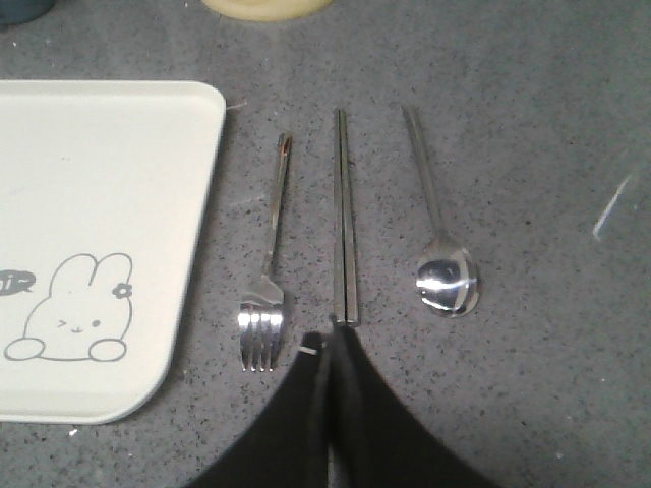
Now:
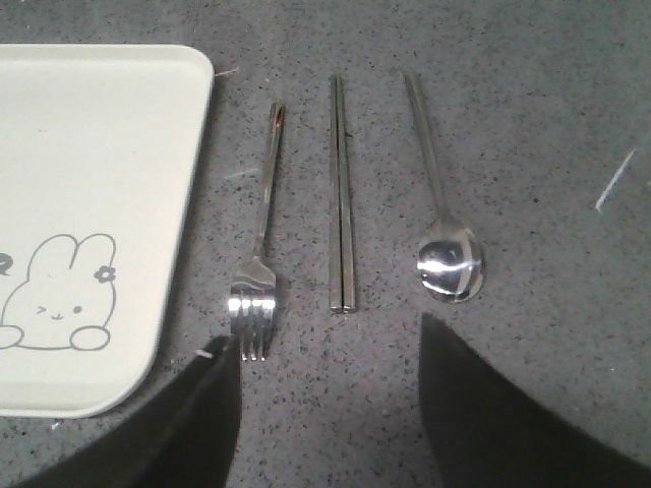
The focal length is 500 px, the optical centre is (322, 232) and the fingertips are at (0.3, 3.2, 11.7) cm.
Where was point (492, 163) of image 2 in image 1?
[486, 188]
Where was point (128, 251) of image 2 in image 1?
[144, 269]
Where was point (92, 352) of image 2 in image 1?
[109, 362]
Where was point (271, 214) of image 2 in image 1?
[279, 235]
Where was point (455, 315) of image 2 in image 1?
[452, 329]
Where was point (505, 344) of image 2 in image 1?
[500, 356]
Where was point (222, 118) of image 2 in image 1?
[233, 147]
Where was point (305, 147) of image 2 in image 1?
[311, 174]
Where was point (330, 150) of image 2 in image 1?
[333, 177]
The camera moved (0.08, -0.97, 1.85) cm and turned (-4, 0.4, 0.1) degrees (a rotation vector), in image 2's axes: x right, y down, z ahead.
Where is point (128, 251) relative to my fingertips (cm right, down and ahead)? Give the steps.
In image 1: (144, 269)
Lens distortion: small
Without the rotation = (144, 269) rotated by (4, -0.4, -0.1) degrees = (141, 234)
Disparity in y = 234 - 251 = -17 px
Pixels from centre = 234 - 232 = 2 px
Depth = (focal length * move down - pixels from centre * move ahead) / disparity = (500 * (-0.97) - 2 * 1.85) / (-17) = (-485 - 3.7) / (-17) = -488.7 / (-17) = 28.7 cm
Right of the camera = (x - centre x) * depth / focal length = (128 - 322) * 28.7 / 500 = -11.1 cm
Down from the camera = (y - centre y) * depth / focal length = (251 - 232) * 28.7 / 500 = 1.1 cm
From the fingertips = (right, down, depth) - fingertips = (-11.1, 1.1, 28.7) - (0.3, 3.2, 11.7) = (-11.4, -2.1, 17.0) cm
Between the fingers? no
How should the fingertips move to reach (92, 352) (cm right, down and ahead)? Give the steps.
In image 1: (109, 362)
Lens distortion: small
Without the rotation = (109, 362) rotated by (4, -0.4, -0.1) degrees = (108, 326)
Disparity in y = 326 - 352 = -26 px
Pixels from centre = 326 - 232 = 94 px
Depth = (focal length * move down - pixels from centre * move ahead) / disparity = (500 * (-0.97) - 94 * 1.85) / (-26) = (-485 - 173.9) / (-26) = -658.9 / (-26) = 25.3 cm
Right of the camera: about -11.5 cm
Down from the camera: about 6.0 cm
From the fingertips = (right, down, depth) - fingertips = (-11.5, 6.0, 25.3) - (0.3, 3.2, 11.7) = (-11.8, 2.8, 13.6) cm
Between the fingers? no
